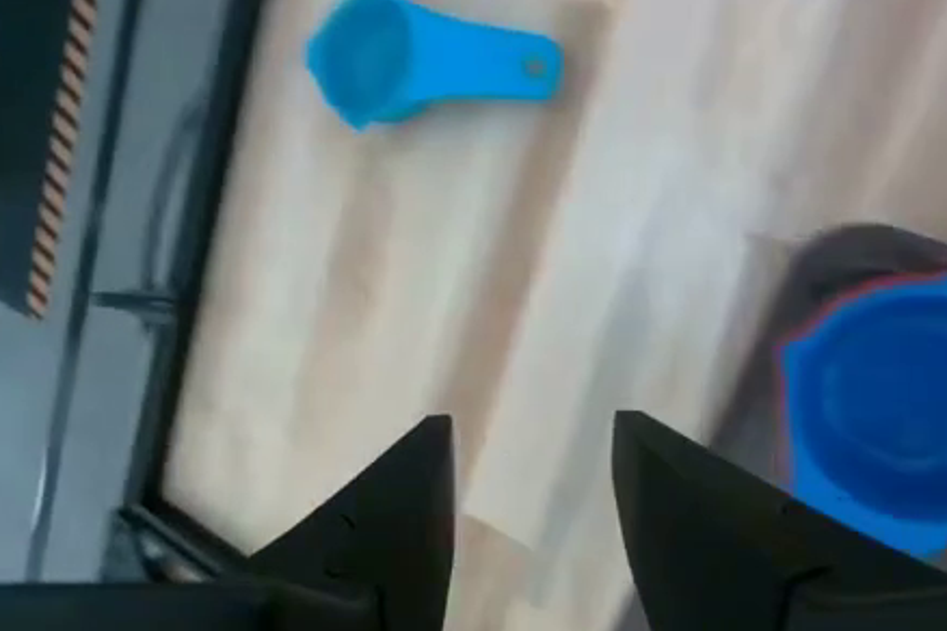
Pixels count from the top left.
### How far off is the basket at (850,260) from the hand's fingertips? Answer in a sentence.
The separation between the fingertips and the basket measures 167 mm.

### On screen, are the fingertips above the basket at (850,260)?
No.

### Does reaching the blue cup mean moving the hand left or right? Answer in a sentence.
Compared with the jaws, the blue cup is off to the right.

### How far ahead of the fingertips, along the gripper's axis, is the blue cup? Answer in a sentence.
Moving straight along its axis, the tool tip reaches the level of the blue cup after 143 mm.

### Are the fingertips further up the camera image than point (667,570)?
Yes.

